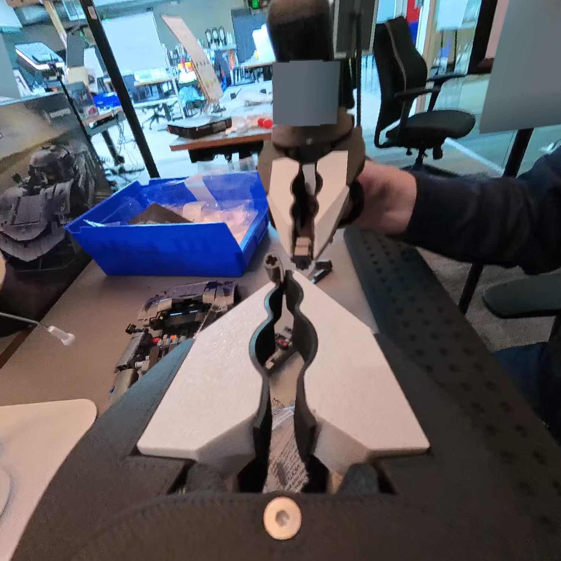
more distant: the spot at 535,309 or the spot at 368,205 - The spot at 535,309
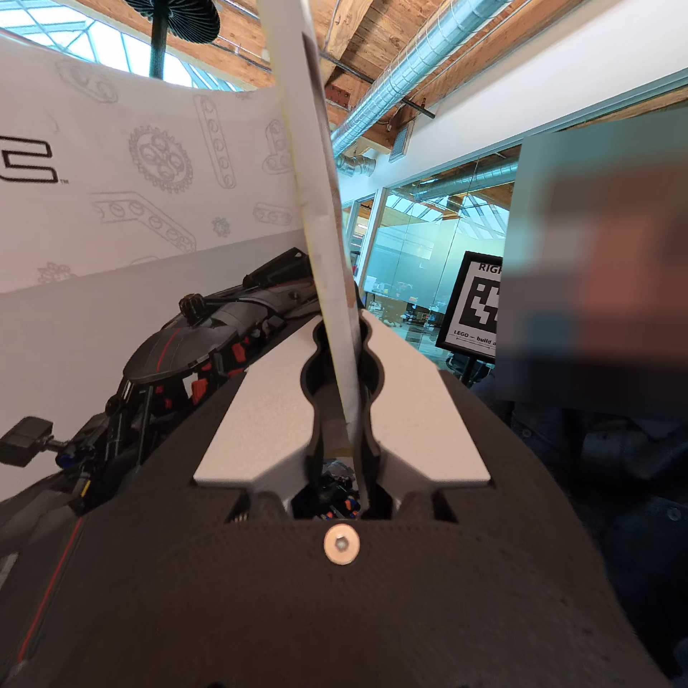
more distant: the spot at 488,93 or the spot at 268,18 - The spot at 488,93
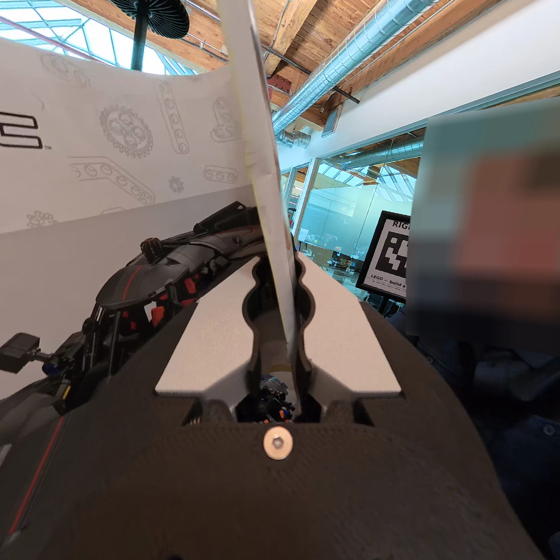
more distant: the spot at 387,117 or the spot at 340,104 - The spot at 340,104
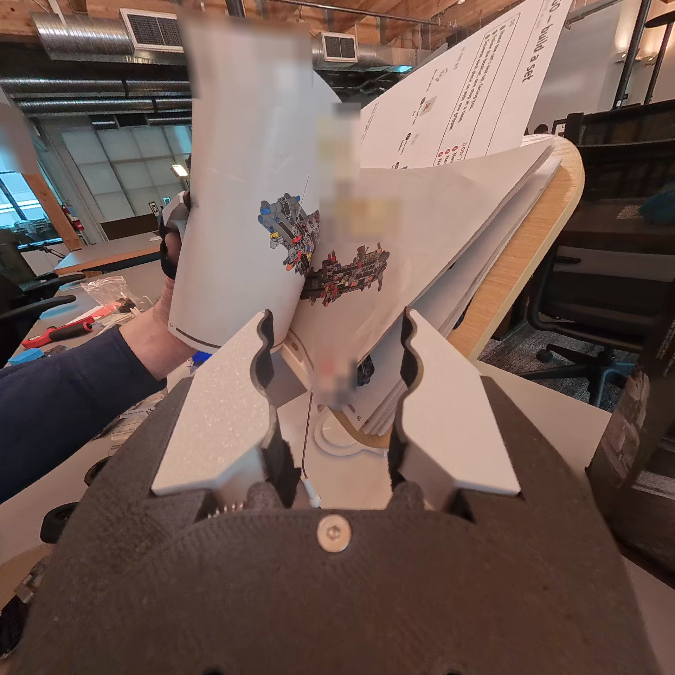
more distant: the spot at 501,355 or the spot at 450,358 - The spot at 501,355
